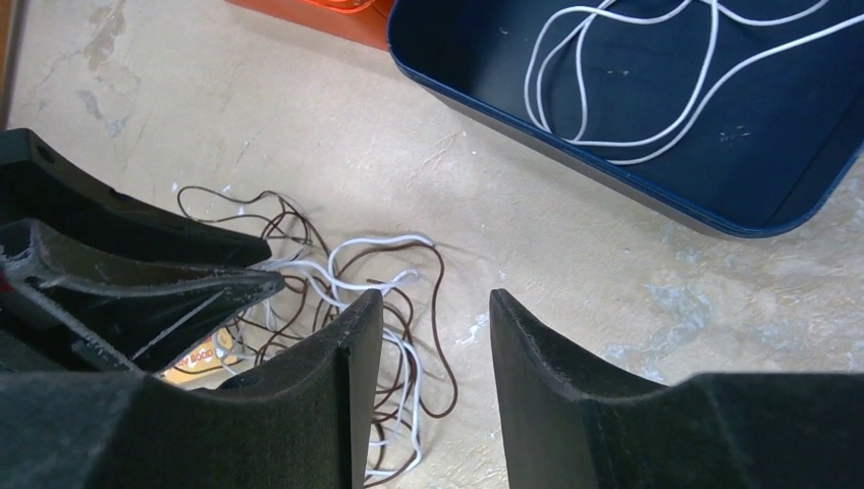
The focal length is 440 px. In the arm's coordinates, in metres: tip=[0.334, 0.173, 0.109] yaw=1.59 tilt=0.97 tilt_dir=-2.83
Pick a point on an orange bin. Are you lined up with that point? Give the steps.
Orange bin: pixel (352, 19)
Going straight down, the gripper lands at: (507, 282)
Gap right in the picture ≈ -0.067 m
Gap up in the picture ≈ 0.134 m
Picture right, in the arm's axes = (cos(yaw), sin(yaw)) = (cos(1.59), sin(1.59)) = (-0.019, 1.000)
Picture up, in the arm's axes = (-sin(yaw), cos(yaw)) = (-1.000, -0.019)
Move = gap right × picture right + gap up × picture up = -0.067 × (-0.019, 1.000) + 0.134 × (-1.000, -0.019) = (-0.133, -0.070) m
Goal = tip + move = (0.334, 0.173) + (-0.133, -0.070) = (0.201, 0.103) m
Length of the move = √((-0.133)² + (-0.070)²) = 0.150 m
Lined up (within 0.02 m)? 0.150 ≥ 0.02, so no
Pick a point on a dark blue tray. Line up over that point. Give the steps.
Dark blue tray: pixel (748, 175)
Going straight down, the gripper lands at: (507, 282)
Gap right in the picture ≈ 0.110 m
Gap up in the picture ≈ 0.049 m
Picture right, in the arm's axes = (cos(yaw), sin(yaw)) = (cos(1.59), sin(1.59)) = (-0.019, 1.000)
Picture up, in the arm's axes = (-sin(yaw), cos(yaw)) = (-1.000, -0.019)
Move = gap right × picture right + gap up × picture up = 0.110 × (-0.019, 1.000) + 0.049 × (-1.000, -0.019) = (-0.051, 0.109) m
Goal = tip + move = (0.334, 0.173) + (-0.051, 0.109) = (0.283, 0.282) m
Length of the move = √((-0.051)² + 0.109²) = 0.120 m
Lined up already (within 0.02 m)? 0.120 ≥ 0.02, so no
